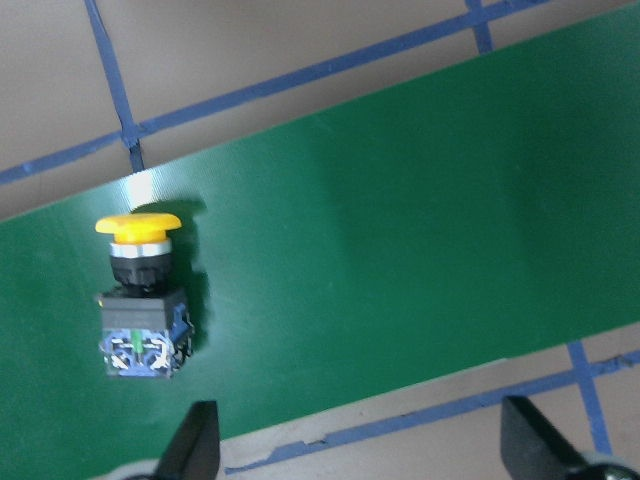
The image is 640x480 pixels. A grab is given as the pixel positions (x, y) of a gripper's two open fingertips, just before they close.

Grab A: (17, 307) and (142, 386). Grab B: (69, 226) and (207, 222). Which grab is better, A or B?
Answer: B

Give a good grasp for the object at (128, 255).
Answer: [[94, 297], [201, 289]]

